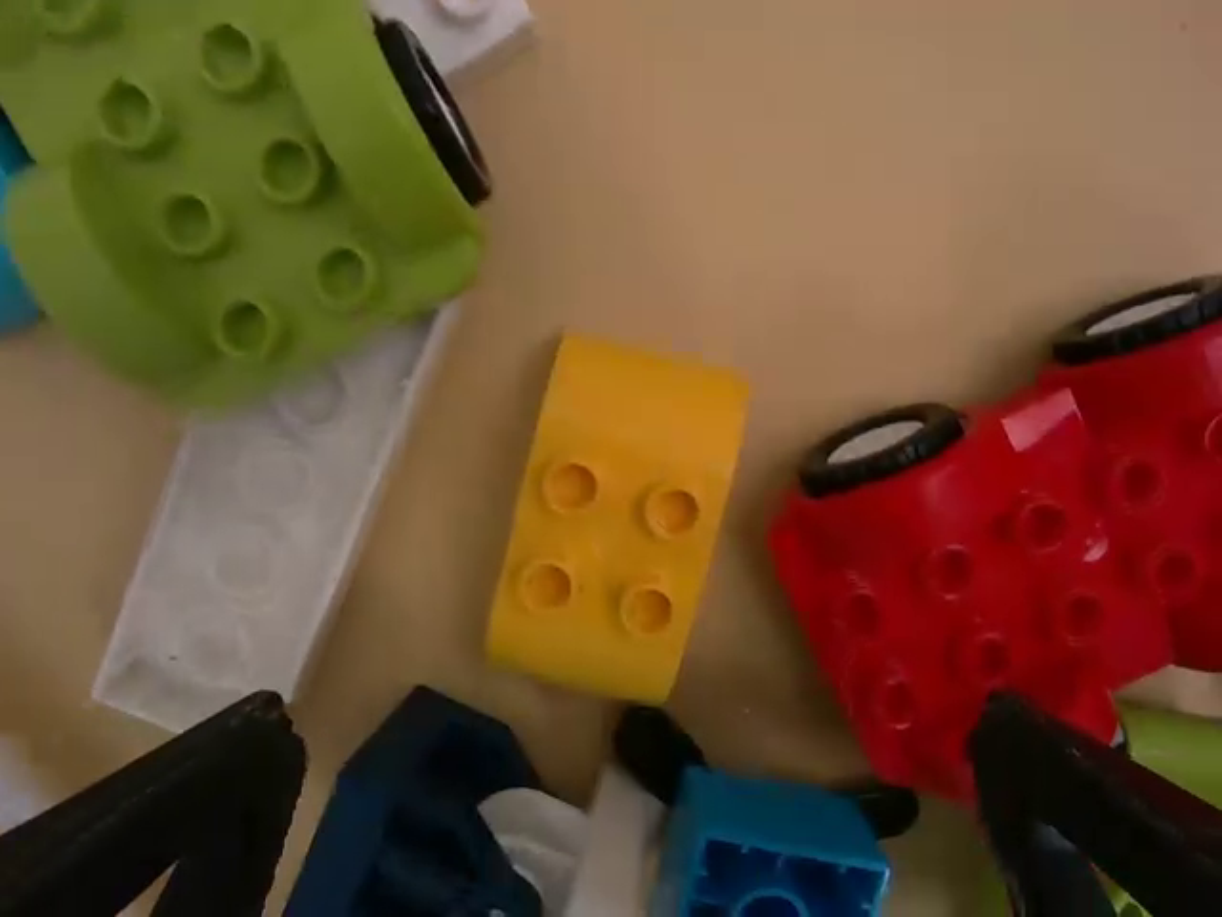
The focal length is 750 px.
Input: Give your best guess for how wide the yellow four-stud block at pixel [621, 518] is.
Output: around 3.2cm
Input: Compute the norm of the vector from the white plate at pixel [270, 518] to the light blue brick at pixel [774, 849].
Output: around 9.8cm
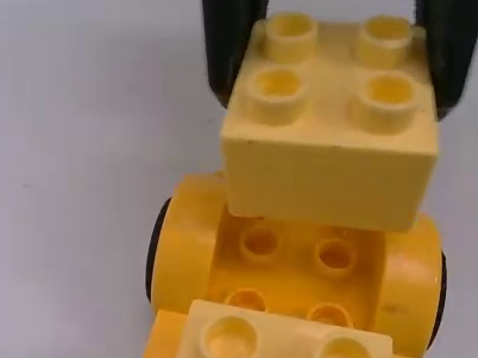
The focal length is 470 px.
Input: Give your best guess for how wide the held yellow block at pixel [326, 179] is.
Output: around 3.2cm
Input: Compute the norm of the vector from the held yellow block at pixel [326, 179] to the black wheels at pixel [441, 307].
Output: around 4.4cm
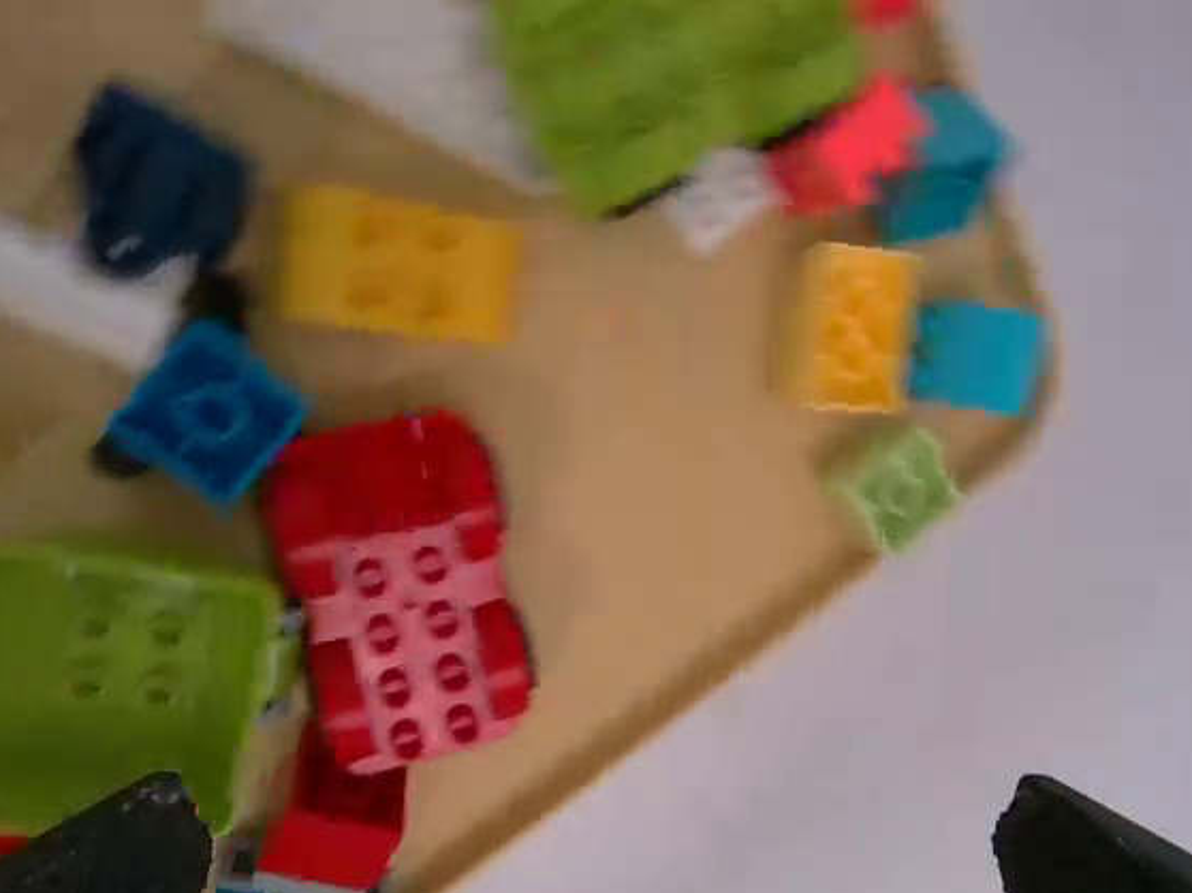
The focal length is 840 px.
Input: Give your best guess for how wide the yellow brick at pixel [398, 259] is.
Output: around 3.4cm
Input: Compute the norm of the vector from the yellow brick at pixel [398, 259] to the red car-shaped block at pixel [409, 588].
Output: around 8.4cm
